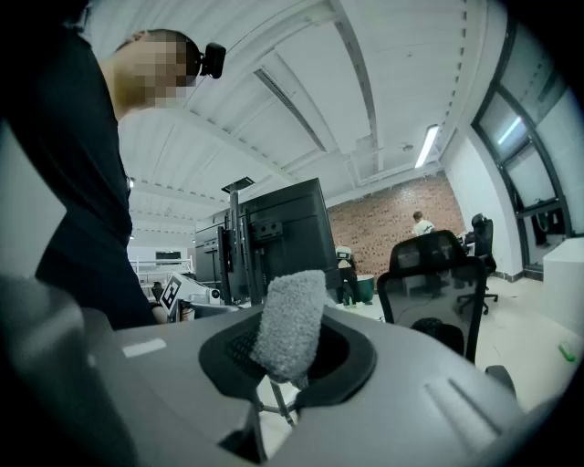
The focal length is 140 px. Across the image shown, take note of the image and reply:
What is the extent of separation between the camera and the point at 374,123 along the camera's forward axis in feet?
5.003

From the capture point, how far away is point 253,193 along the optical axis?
2.902m

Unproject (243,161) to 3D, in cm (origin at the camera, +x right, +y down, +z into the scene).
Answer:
(-85.4, -121.0, 210.2)

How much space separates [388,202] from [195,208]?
4.867 metres

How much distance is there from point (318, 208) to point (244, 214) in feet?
1.729

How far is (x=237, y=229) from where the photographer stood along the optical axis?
0.851m

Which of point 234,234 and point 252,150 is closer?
point 234,234

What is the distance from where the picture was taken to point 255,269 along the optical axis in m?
0.844

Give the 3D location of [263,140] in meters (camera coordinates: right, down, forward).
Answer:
(-0.446, -1.368, 1.768)

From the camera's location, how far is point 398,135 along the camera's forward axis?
177.2cm

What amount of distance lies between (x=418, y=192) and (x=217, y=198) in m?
4.846

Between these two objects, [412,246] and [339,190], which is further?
[339,190]

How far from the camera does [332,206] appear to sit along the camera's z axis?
12.259ft

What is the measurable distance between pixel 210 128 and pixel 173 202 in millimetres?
2308

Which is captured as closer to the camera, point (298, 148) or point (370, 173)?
point (298, 148)

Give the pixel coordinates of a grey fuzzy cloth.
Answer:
[290, 324]

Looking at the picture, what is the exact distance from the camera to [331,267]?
0.753 metres

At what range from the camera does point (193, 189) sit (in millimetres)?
2431
